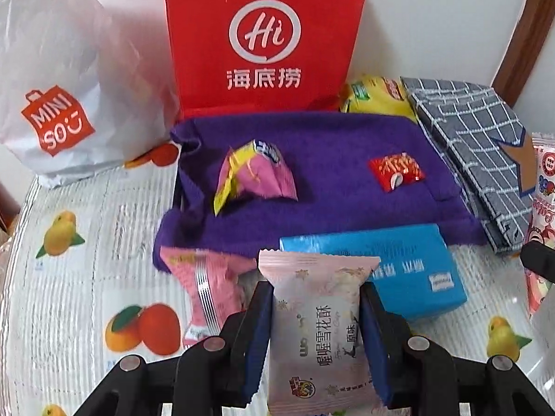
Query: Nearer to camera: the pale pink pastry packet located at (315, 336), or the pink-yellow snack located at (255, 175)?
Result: pale pink pastry packet
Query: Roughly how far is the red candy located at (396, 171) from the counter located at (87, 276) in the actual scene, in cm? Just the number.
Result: 38.6
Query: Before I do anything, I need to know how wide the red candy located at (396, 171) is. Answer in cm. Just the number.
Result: 4.2
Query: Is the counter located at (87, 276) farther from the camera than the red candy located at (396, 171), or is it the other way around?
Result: red candy
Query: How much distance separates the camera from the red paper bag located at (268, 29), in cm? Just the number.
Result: 27.6
